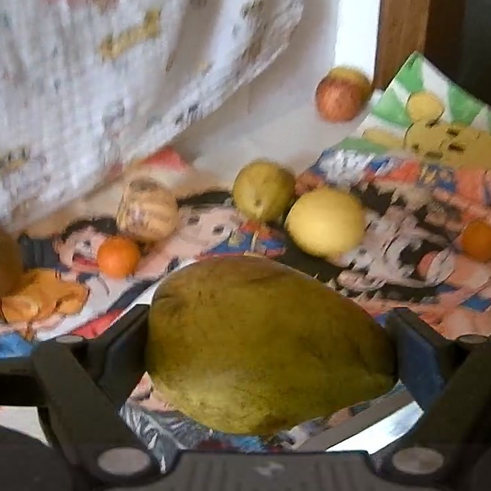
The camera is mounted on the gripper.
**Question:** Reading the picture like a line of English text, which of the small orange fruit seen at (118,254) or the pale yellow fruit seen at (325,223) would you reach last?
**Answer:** the pale yellow fruit

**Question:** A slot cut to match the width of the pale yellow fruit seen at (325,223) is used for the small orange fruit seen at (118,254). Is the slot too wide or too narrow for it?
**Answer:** too wide

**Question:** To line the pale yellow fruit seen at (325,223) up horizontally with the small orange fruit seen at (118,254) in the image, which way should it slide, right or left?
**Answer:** left

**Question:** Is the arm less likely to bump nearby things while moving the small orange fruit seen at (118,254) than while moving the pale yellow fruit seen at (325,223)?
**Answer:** yes

